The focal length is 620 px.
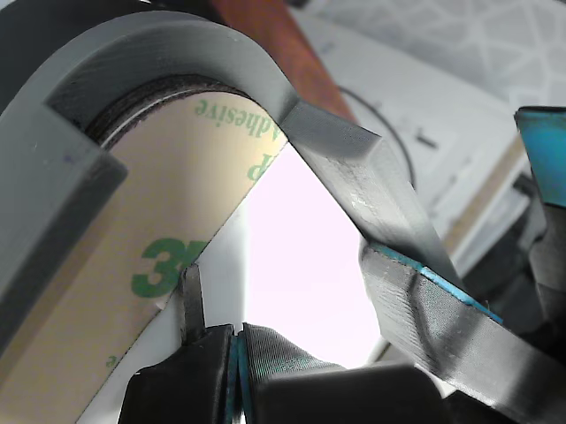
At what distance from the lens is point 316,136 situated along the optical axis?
0.115 m

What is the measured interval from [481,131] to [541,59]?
0.501 meters

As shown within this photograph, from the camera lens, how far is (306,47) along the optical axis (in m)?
0.604

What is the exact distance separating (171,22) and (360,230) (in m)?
0.075

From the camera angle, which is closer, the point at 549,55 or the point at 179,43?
the point at 179,43

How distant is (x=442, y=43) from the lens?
81.58 inches

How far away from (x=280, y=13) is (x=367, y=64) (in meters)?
1.496

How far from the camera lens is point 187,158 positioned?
97mm

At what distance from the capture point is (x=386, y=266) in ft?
0.456

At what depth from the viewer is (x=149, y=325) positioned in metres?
0.110

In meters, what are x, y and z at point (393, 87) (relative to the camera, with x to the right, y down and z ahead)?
(0.327, -0.452, 1.932)

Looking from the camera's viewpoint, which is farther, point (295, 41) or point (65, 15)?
point (295, 41)

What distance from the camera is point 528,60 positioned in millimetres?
2015

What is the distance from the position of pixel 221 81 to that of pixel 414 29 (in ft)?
7.093

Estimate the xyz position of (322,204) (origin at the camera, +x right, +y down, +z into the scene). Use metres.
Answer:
(0.006, -0.005, 0.132)

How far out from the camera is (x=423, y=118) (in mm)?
1862

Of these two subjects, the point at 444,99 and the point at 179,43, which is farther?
the point at 444,99
